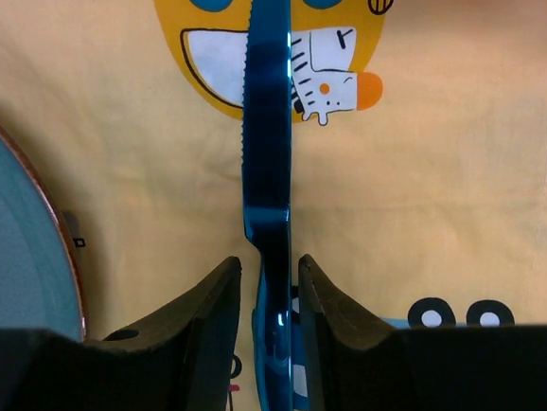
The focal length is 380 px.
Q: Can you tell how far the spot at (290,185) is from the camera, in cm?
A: Around 14.7 cm.
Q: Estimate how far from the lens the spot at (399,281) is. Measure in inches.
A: The depth is 5.8 in.
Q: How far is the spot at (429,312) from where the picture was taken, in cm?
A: Around 14.7 cm.
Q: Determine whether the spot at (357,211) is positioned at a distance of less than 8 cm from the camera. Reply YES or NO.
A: NO.
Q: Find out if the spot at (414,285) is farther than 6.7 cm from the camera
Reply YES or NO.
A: YES.
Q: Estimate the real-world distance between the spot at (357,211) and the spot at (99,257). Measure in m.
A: Estimated: 0.115 m.
